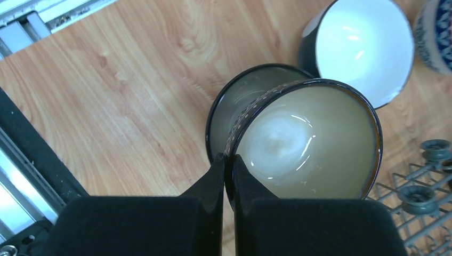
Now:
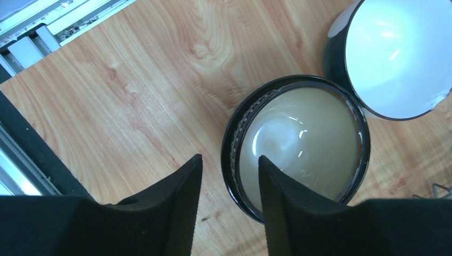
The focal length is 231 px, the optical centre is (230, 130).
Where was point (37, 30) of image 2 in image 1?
[27, 17]
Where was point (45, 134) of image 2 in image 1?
[32, 117]
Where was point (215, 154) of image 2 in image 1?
[199, 141]
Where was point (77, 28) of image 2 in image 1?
[68, 17]
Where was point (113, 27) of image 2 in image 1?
[106, 18]
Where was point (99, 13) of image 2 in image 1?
[91, 5]
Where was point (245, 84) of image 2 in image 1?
[228, 77]
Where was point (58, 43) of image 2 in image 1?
[49, 30]
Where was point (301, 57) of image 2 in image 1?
[279, 56]
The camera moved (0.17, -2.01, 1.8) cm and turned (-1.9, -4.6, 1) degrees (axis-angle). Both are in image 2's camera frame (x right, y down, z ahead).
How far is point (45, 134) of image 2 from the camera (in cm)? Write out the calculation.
Match in image 1: (32, 117)
Lens distortion: small
With the camera's turn undone = (32, 117) rotated by (1.9, 4.6, -1) degrees = (62, 113)
Shift in y = 113 − 134 = -21 px
Pixels from centre = 113 − 130 = -17 px
Depth = (focal length × move down − pixels from centre × move ahead) / shift = (231 × (-2.01) − (-17) × 1.8) / (-21) = (-464.31 − (-30.6)) / (-21) = -433.71 / (-21) = 20.7 cm
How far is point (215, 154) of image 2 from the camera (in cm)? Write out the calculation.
Match in image 1: (199, 141)
Lens distortion: small
With the camera's turn undone = (199, 141) rotated by (1.9, 4.6, -1) degrees = (218, 134)
Shift in y = 134 − 154 = -20 px
Pixels from centre = 134 − 130 = 4 px
Depth = (focal length × move down − pixels from centre × move ahead) / shift = (231 × (-2.01) − 4 × 1.8) / (-20) = (-464.31 − 7.2) / (-20) = -471.51 / (-20) = 23.6 cm
